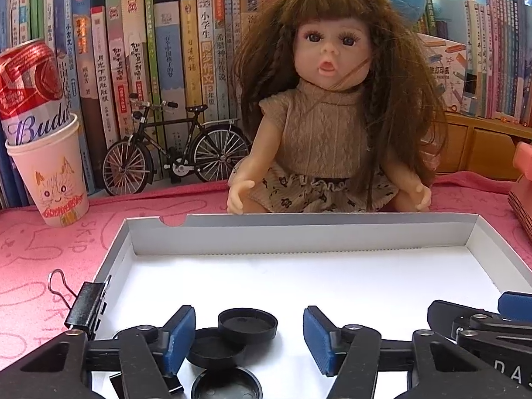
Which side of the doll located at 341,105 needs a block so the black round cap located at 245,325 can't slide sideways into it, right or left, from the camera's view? left
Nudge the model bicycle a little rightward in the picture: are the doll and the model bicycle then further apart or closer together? closer together
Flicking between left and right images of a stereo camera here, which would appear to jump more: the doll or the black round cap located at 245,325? the black round cap
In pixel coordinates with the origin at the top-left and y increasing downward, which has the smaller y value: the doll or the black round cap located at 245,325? the doll
